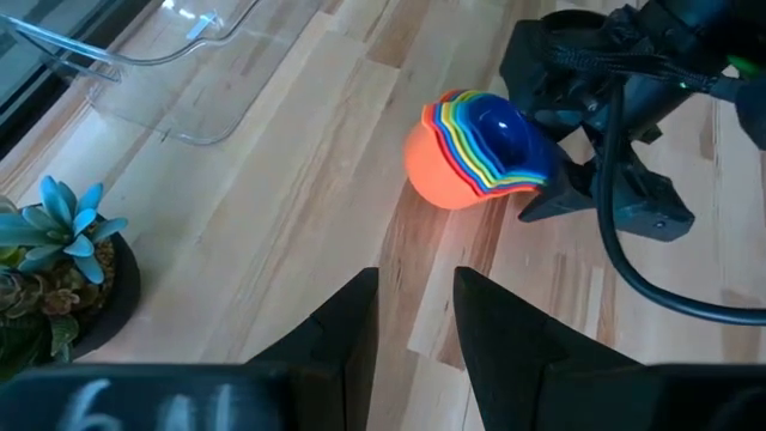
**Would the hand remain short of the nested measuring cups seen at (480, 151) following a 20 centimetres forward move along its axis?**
No

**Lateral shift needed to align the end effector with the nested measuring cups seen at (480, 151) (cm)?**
Roughly 5.1 centimetres to the right.

